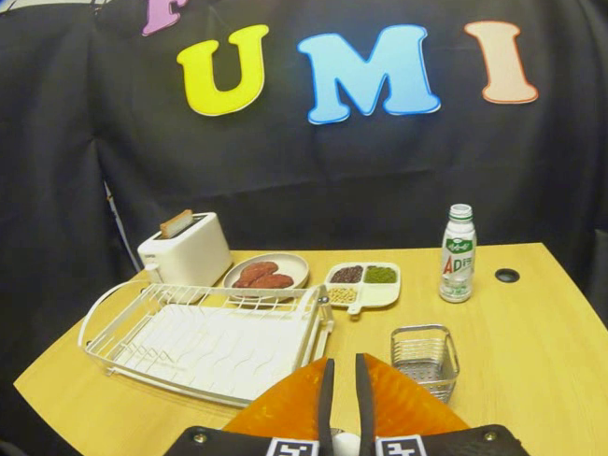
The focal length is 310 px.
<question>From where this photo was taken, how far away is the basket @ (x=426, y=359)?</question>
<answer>In camera coordinates, the basket @ (x=426, y=359) has a depth of 14.0 inches.</answer>
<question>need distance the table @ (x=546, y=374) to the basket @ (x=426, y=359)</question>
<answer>The vector from the table @ (x=546, y=374) to the basket @ (x=426, y=359) has a length of 7.1 inches.</answer>
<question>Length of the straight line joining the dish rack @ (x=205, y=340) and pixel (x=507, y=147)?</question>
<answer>As the crow flies, the dish rack @ (x=205, y=340) to pixel (x=507, y=147) is 34.0 inches.</answer>
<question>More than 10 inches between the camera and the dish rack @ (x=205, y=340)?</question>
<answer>yes</answer>
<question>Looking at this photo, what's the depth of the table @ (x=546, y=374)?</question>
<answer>From the viewpoint of this photo, the table @ (x=546, y=374) is 10.5 inches away.</answer>
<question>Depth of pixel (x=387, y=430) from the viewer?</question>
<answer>Pixel (x=387, y=430) lies at roughly 2.8 inches from the camera.</answer>
